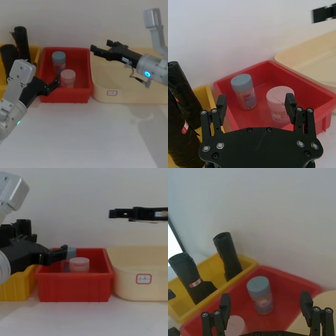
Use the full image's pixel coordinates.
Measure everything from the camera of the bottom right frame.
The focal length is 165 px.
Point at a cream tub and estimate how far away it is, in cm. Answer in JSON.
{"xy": [265, 300], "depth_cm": 35.5}
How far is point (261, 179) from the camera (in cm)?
30.2
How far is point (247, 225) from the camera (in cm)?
40.5
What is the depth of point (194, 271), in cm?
38.0
